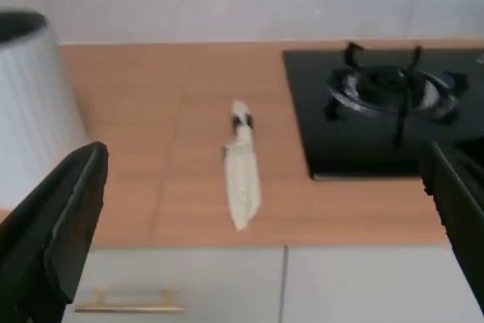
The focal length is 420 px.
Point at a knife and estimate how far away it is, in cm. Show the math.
Location: (239, 150)
Opposite edges: (224, 166), (256, 164)
Apparent span = sqrt((256 - 224)**2 + (166 - 164)**2) = 32 px
True span ~ 4.1 cm
Distance from the camera = focal length * true span / apparent span = 420 * 4.1 / 32 = 53.8 cm
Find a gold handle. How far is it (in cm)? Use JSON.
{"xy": [168, 307], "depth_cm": 53.8}
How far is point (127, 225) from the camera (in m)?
0.47
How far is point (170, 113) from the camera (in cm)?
66.7
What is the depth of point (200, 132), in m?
0.62
